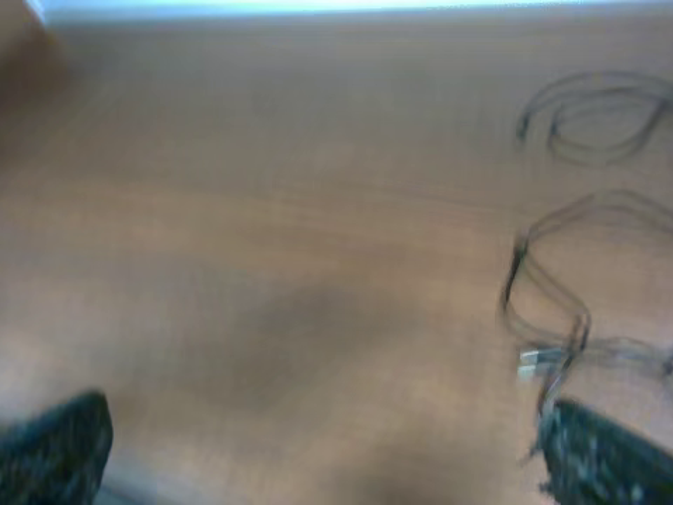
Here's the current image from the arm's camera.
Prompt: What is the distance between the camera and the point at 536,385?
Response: 0.35 metres

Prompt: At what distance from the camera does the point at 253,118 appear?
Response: 0.61 metres

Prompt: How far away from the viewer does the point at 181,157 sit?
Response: 0.60 metres

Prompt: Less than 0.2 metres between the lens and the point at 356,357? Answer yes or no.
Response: no

